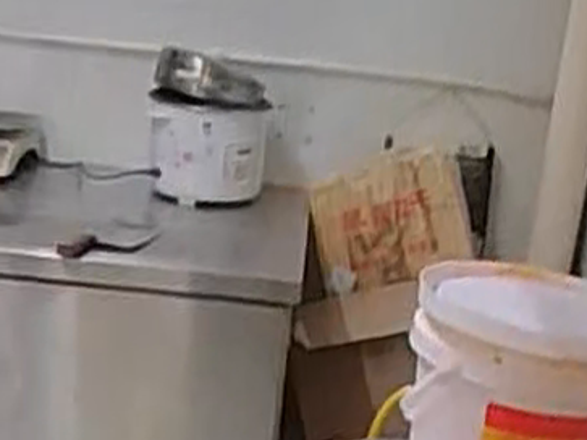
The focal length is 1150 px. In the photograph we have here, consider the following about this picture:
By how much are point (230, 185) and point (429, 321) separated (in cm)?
139.7

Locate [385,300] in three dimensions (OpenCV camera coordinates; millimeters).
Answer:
(198, 172, 2461)

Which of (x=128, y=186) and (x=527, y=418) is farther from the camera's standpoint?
(x=128, y=186)

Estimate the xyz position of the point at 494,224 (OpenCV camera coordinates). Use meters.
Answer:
(0.452, 0.009, 2.584)

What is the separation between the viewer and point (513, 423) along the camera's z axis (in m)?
1.046

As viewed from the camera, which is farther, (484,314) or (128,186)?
(128,186)

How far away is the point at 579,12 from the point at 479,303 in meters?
1.556

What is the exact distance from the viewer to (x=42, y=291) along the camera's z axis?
1.996m

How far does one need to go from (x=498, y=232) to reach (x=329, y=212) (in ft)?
1.413

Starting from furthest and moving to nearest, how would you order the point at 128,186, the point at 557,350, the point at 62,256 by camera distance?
the point at 128,186 → the point at 62,256 → the point at 557,350

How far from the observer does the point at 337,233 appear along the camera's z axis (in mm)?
2457

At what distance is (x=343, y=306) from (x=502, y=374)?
1420 mm

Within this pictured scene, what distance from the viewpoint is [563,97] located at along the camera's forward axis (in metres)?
2.533

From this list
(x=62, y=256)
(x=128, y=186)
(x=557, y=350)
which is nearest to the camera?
(x=557, y=350)

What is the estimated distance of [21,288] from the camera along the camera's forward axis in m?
1.993

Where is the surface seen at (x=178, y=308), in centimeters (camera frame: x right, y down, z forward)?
(-20.1, 15.5, 202.7)

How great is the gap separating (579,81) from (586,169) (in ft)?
0.664

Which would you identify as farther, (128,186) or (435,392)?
(128,186)

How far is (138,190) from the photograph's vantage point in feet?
7.861

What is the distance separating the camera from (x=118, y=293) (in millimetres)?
2013

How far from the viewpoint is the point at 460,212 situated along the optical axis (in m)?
2.405

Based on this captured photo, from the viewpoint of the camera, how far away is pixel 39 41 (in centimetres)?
234.7

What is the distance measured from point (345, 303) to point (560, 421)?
142.1 centimetres
